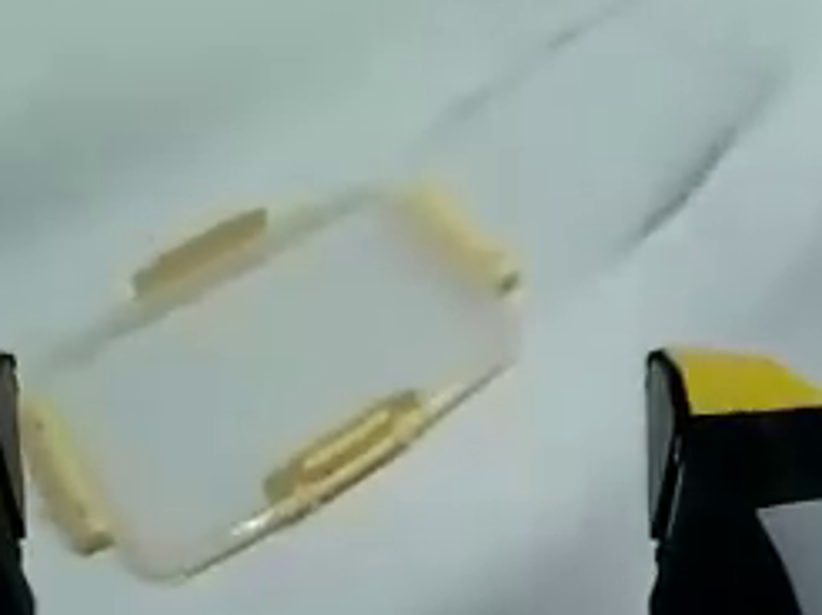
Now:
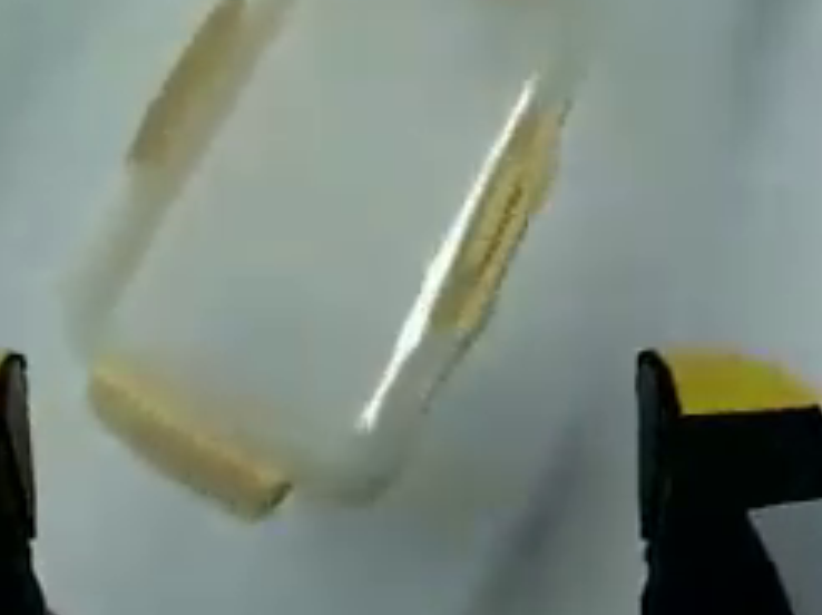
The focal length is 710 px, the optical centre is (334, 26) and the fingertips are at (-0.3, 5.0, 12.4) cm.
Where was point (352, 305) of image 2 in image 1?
[229, 453]
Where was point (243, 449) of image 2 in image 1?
[93, 500]
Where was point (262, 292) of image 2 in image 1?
[172, 414]
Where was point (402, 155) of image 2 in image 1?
[321, 374]
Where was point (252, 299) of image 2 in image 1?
[163, 414]
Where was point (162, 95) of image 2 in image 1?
[172, 253]
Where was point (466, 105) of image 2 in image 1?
[389, 362]
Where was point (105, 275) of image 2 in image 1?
[70, 352]
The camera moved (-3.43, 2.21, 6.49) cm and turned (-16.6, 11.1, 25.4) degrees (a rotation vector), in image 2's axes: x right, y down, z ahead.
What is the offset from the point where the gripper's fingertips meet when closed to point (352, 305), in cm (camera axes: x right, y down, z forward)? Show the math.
In image 1: (229, 453)
Lens distortion: too large to triangulate
Depth by eye ≈ 19.3 cm
Right of the camera ≈ 0.5 cm
Down from the camera ≈ 8.0 cm
From the fingertips = (right, down, depth) - fingertips = (0.5, 8.0, 19.3) - (-0.3, 5.0, 12.4) = (0.8, 3.0, 6.9) cm
Is that point where the fingertips would close? no
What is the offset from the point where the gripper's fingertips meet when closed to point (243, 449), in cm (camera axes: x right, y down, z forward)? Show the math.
In image 1: (93, 500)
Lens distortion: too large to triangulate
Depth by eye ≈ 17.6 cm
Right of the camera ≈ -2.6 cm
Down from the camera ≈ 12.1 cm
From the fingertips = (right, down, depth) - fingertips = (-2.6, 12.1, 17.6) - (-0.3, 5.0, 12.4) = (-2.3, 7.1, 5.2) cm
Is that point where the fingertips would close? no
